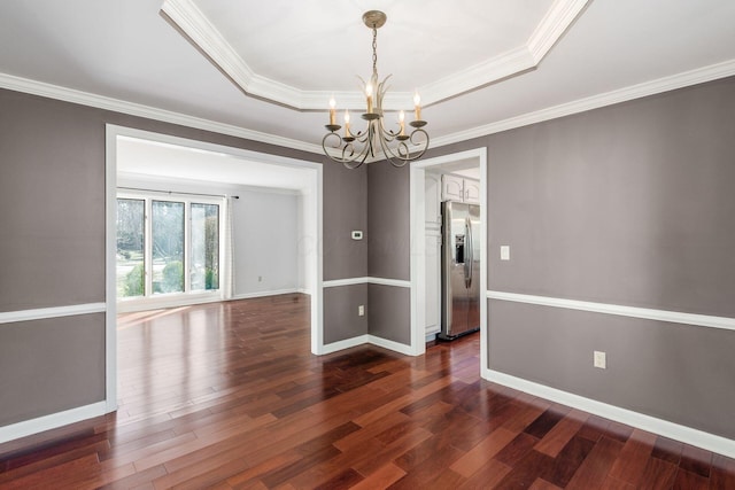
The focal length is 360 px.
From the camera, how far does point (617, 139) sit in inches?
106

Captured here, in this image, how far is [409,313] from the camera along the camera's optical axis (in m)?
4.17

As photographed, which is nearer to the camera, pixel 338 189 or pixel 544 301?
pixel 544 301

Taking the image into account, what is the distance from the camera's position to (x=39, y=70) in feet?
7.52

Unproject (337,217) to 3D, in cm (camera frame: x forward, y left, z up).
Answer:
(432, 36, 33)

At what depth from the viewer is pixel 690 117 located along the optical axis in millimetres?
2389

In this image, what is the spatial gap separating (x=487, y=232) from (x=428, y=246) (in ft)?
3.95

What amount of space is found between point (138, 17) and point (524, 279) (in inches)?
127

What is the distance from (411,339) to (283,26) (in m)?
3.29

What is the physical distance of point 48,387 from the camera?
8.40ft

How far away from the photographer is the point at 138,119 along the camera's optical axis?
9.55ft

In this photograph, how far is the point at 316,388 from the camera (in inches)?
128

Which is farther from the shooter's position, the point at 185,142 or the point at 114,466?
the point at 185,142

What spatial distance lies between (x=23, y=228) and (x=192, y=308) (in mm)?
4731

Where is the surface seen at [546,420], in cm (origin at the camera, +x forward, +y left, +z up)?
(267, -132, -130)

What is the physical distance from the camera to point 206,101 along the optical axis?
279 centimetres

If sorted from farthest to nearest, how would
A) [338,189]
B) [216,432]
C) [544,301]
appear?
[338,189] > [544,301] > [216,432]

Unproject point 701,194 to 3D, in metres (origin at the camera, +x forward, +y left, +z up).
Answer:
(2.35, -2.18, 0.33)

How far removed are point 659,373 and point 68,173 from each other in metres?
4.45

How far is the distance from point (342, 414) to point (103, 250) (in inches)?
87.9

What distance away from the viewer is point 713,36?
6.37ft

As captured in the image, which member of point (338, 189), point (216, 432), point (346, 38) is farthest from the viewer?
point (338, 189)
